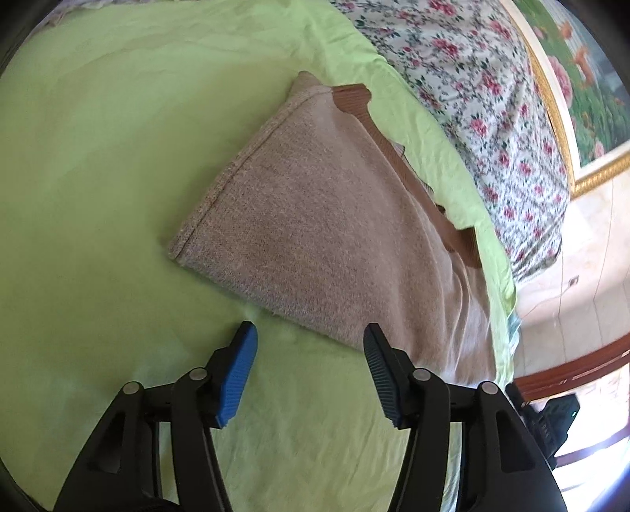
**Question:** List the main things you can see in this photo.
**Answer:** A folded brown garment, a green sheet, a floral-patterned cloth, a framed picture and black gripper fingers are in view.

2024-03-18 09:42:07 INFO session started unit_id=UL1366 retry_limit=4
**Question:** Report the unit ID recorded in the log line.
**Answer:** The unit ID in the log line is UL1366.

**Question:** Estimate the camera's range to the folded beige knit garment @ x=315, y=236. Use millimeters.
**Answer:** Maybe 132 mm.

**Question:** Next: depth of the point at x=425, y=122 minus depth of the point at x=257, y=451. Use millimeters.
**Answer:** I'd say 274 mm.

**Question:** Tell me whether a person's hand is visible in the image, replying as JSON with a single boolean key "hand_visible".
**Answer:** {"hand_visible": false}

**Question:** Depth check: which is nearer the camera, the point at x=406, y=420 or the point at x=289, y=206?
**Answer:** I'd say the point at x=406, y=420.

**Question:** I'm wondering how far the folded beige knit garment @ x=315, y=236 is from the point at x=149, y=264. Use millimeters.
**Answer:** It comes to 86 mm.

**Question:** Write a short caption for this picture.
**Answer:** Gripper facing folded clothing on a bed

